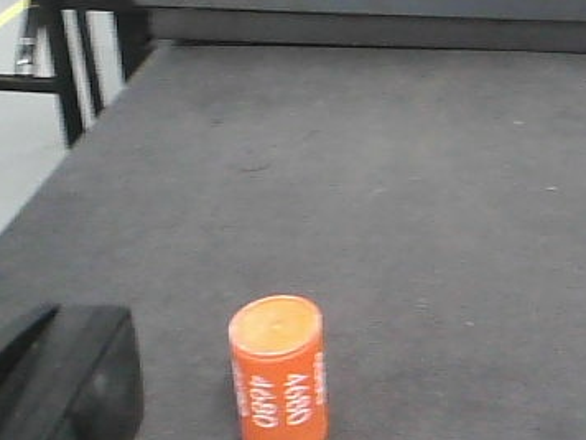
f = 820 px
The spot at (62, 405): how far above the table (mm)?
About 302 millimeters

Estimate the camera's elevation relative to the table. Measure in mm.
About 371 millimeters

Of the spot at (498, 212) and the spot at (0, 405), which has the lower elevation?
The spot at (498, 212)

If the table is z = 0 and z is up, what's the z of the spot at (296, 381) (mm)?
About 60 millimeters

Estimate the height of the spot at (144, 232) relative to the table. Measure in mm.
About 0 millimeters

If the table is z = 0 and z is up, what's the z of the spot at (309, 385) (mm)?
About 53 millimeters

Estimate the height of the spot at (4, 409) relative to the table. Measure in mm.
About 302 millimeters

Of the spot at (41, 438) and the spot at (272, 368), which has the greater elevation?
The spot at (41, 438)

